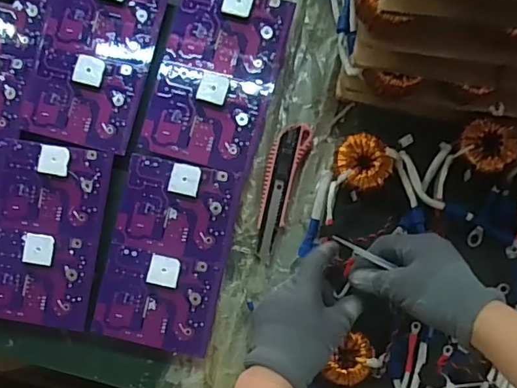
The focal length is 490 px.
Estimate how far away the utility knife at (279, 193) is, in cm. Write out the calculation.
Edges: (303, 124), (256, 255)
Physical span across the view: about 15.3 cm
Apparent span = sqrt((303 - 256)^2 + (255 - 124)^2) = 139 px
Depth = focal length * physical span / apparent span = 490 * 15.3 / 139 = 53.9 cm
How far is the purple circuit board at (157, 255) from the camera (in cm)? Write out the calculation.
Edges: (187, 164), (146, 346)
Physical span across the view: about 19.9 cm
Apparent span = sqrt((187 - 146)^2 + (346 - 164)^2) = 187 px
Depth = focal length * physical span / apparent span = 490 * 19.9 / 187 = 52.1 cm
